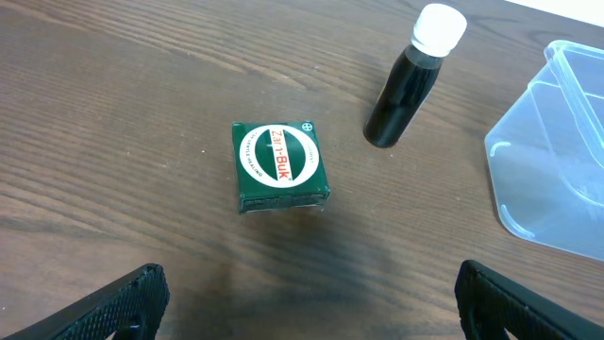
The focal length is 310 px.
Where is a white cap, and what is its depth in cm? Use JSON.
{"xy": [441, 24], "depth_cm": 19.4}
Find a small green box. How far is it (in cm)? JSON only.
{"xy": [281, 178], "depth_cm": 20.7}
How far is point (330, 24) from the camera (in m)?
0.374
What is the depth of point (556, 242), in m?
0.235
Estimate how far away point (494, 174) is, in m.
0.273
